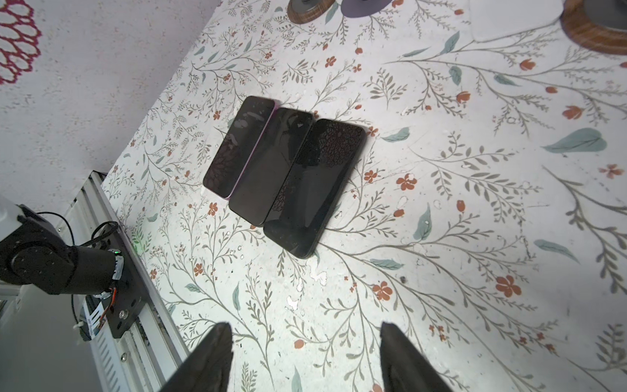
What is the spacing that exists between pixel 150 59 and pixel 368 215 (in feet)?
2.052

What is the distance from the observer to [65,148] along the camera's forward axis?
1.711 ft

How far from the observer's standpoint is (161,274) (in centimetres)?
34.8

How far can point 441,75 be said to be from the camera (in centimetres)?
25.9

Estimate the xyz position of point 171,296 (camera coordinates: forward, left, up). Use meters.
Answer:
(0.324, 0.190, -0.126)

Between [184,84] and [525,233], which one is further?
[184,84]

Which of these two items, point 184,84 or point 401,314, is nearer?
point 401,314

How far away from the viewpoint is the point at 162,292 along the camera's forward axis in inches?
13.19

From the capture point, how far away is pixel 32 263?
27.5 cm

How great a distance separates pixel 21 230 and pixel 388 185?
0.406 meters

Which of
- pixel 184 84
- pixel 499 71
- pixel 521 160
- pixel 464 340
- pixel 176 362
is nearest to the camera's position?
pixel 464 340

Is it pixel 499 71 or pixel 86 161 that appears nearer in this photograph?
pixel 499 71

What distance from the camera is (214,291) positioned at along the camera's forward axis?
0.970 feet

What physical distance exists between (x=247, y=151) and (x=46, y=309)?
51.3cm

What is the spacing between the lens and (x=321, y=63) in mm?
343

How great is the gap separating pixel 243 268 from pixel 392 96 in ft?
0.822

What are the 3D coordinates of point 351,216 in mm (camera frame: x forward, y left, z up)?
(252, -38, -20)

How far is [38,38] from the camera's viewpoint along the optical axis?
0.433 metres

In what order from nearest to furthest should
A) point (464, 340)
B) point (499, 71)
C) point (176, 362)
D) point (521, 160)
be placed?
point (464, 340)
point (521, 160)
point (499, 71)
point (176, 362)

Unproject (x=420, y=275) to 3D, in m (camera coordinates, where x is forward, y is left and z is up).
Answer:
(0.207, -0.088, -0.062)

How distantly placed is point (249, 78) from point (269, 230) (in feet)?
0.855

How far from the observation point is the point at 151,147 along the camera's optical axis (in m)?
0.480

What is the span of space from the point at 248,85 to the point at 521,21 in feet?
1.130
